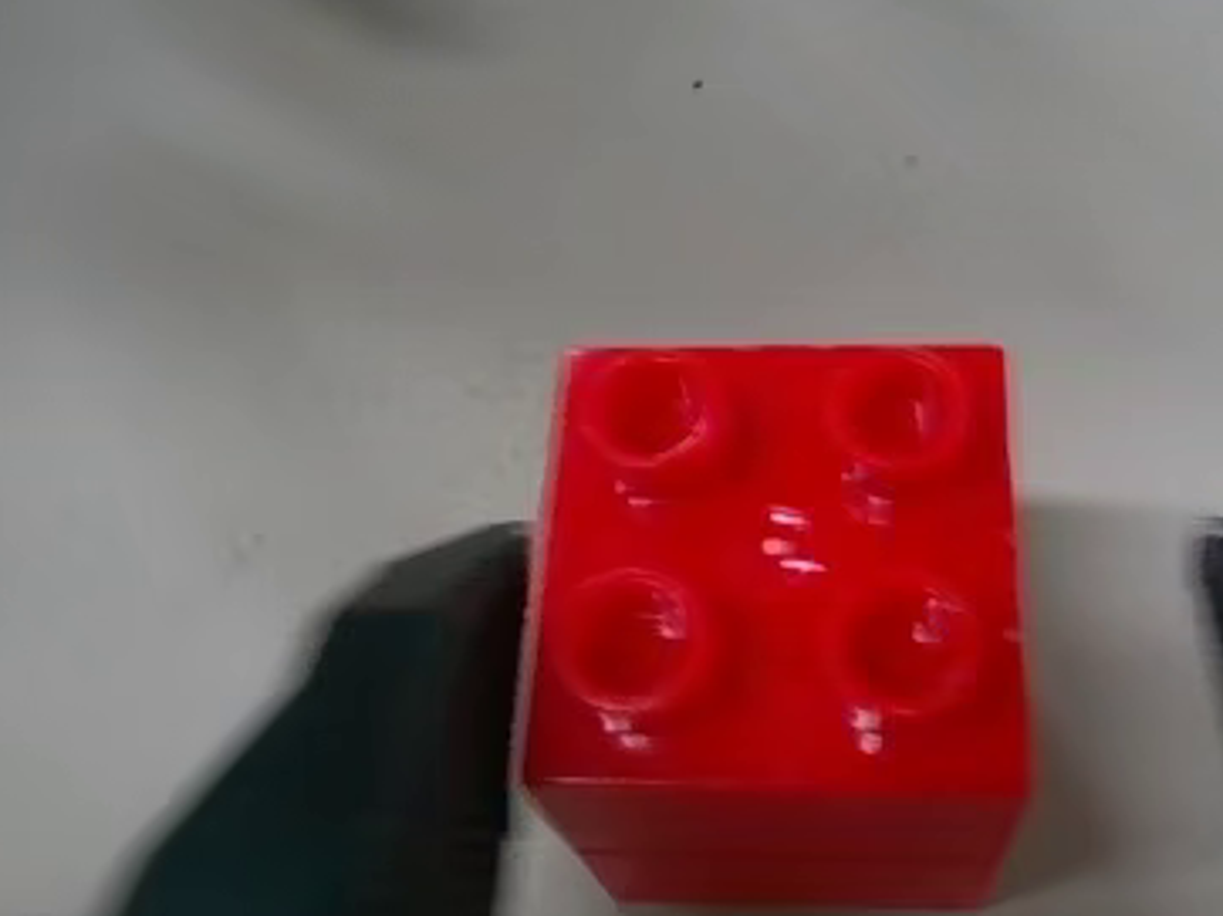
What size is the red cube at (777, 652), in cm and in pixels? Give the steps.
Physical size: about 4.3 cm
Edge pixels: (777, 349), (777, 900)
Size in pixels = 900 - 349 = 551 px
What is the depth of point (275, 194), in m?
0.150
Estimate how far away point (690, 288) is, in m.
0.143
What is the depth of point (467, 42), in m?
0.161
